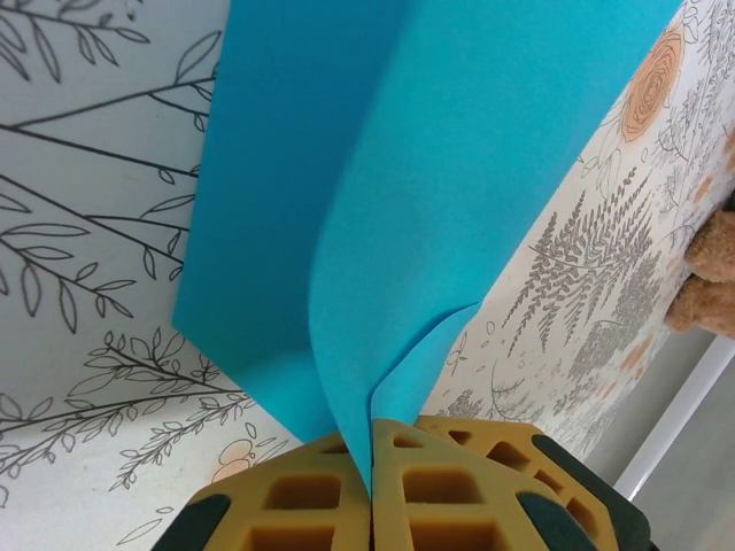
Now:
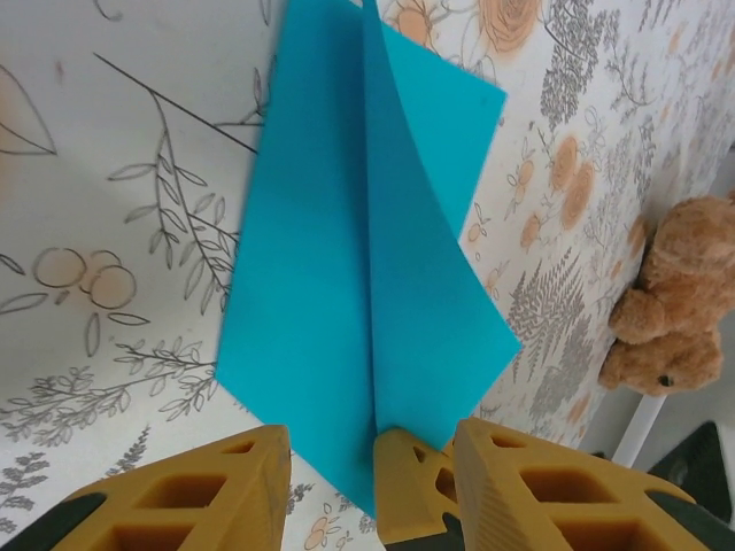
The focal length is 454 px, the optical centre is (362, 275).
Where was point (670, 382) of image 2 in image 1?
out of view
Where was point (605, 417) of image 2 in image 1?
[670, 353]
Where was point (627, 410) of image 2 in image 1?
[698, 346]
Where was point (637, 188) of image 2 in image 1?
out of view
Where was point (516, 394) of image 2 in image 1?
[547, 362]
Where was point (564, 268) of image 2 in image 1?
[623, 197]
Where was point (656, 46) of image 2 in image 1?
out of view
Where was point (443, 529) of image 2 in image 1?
out of view
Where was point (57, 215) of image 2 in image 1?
out of view
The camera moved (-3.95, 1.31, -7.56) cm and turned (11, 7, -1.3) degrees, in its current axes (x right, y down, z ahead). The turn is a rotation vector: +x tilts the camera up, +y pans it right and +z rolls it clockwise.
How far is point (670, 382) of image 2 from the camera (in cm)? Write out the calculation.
In image 1: out of view, so can't triangulate
Depth by eye ~ 50.4 cm
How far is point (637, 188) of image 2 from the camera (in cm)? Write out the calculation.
In image 1: out of view, so can't triangulate
Depth by eye ~ 35.7 cm
